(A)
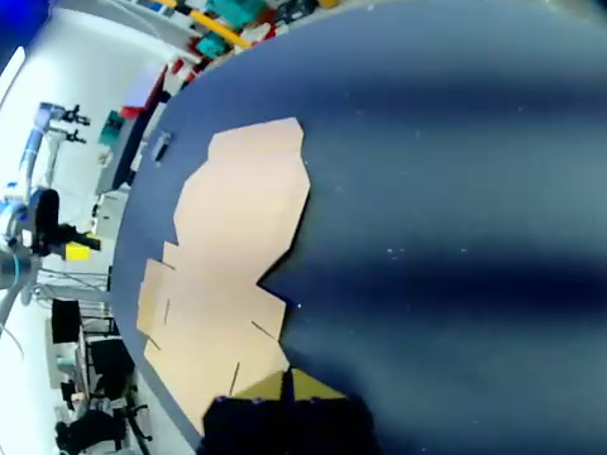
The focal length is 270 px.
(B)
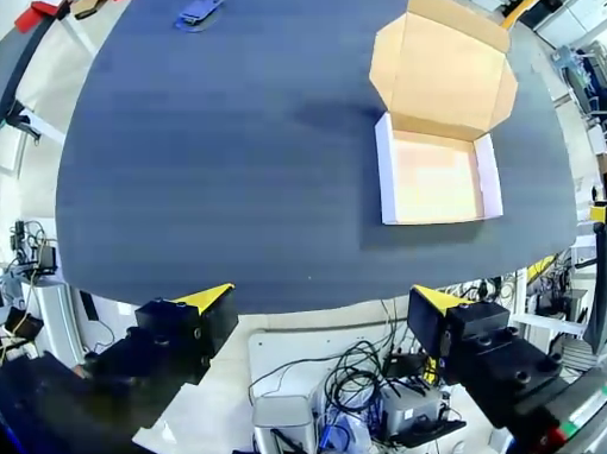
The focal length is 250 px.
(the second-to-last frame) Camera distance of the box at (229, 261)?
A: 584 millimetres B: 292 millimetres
B: 292 millimetres
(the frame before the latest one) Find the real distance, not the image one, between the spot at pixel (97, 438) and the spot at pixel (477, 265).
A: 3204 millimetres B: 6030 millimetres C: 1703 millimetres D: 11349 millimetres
A: 3204 millimetres
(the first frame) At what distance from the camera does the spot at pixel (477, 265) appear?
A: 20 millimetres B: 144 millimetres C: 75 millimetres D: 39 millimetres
B: 144 millimetres
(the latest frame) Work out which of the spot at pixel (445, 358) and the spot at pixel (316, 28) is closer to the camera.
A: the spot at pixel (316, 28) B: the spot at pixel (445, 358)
B: the spot at pixel (445, 358)
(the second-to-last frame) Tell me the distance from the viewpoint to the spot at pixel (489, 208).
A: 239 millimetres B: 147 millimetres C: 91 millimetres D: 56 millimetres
B: 147 millimetres
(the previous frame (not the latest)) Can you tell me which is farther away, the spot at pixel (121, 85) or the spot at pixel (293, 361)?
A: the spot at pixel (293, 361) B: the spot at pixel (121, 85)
B: the spot at pixel (121, 85)
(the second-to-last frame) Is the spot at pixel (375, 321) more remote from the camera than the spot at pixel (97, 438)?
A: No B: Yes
A: No
